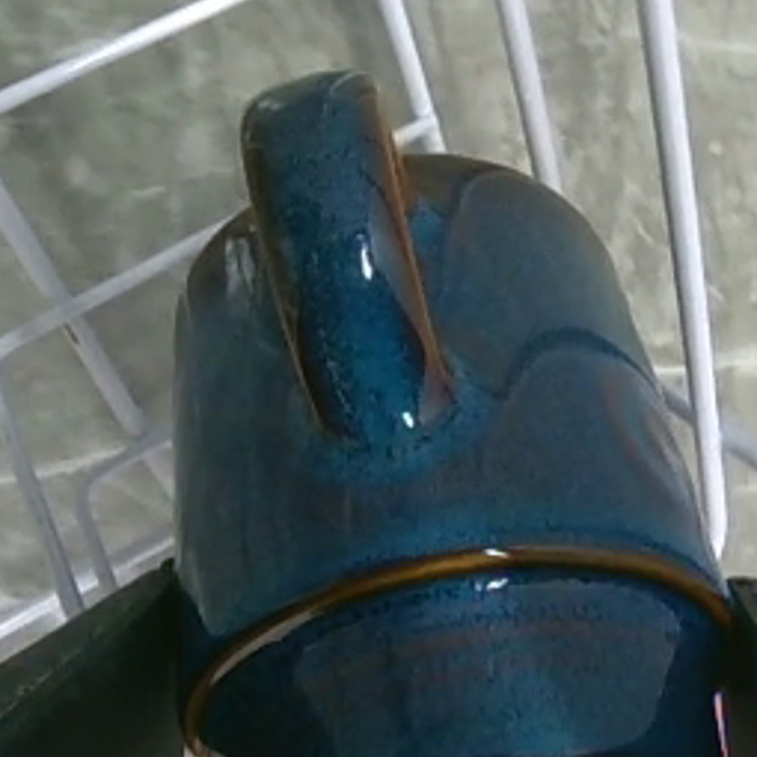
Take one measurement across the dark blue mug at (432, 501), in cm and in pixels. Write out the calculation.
True span ≈ 5.9 cm
Edge pixels: (175, 513), (694, 490)
Apparent span = √((694 − 175)² + (513 − 490)²) = 520 px
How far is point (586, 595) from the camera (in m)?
0.116
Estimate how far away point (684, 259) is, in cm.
25.3
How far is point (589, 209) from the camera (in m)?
0.235
